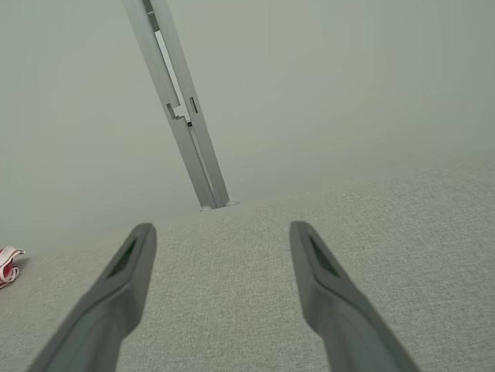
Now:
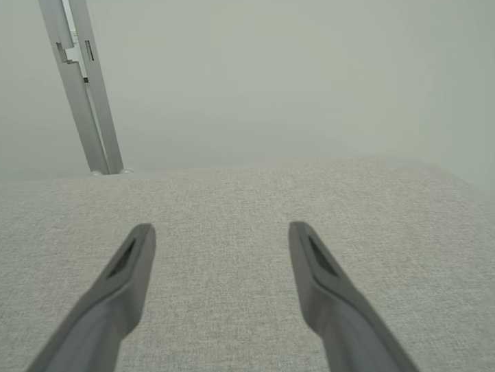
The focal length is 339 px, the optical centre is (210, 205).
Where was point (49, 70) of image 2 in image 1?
[162, 128]
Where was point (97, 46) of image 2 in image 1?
[199, 100]
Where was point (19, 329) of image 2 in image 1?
[208, 328]
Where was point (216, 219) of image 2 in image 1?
[344, 229]
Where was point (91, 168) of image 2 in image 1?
[202, 205]
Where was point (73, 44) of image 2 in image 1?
[180, 103]
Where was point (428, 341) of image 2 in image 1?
out of view
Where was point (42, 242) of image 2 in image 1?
[200, 264]
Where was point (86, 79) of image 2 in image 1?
[191, 129]
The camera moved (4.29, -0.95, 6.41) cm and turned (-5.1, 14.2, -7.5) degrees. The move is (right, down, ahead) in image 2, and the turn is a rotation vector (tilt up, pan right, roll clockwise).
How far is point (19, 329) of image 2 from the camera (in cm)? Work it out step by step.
Match in image 1: (208, 328)
Lens distortion: small
With the camera's turn undone = (208, 328) rotated by (5.1, -14.2, 7.5) degrees = (109, 292)
Parallax in x = 109 - 19 = 90 px
Pixels from centre = 109 - 210 = -101 px
Depth = (focal length × move right - pixels from centre × move ahead) / parallax = (339 × 4.29 - (-101) × 6.41) / 90 = (1454.31 - (-647.41)) / 90 = 2101.72 / 90 = 23.4 cm
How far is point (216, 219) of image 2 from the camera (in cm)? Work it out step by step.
Match in image 1: (344, 229)
Lens distortion: small
With the camera's turn undone = (344, 229) rotated by (5.1, -14.2, 7.5) degrees = (252, 209)
Parallax in x = 252 - 216 = 36 px
Pixels from centre = 252 - 210 = 42 px
Depth = (focal length × move right - pixels from centre × move ahead) / parallax = (339 × 4.29 - 42 × 6.41) / 36 = (1454.31 - 269.22) / 36 = 1185.09 / 36 = 32.9 cm
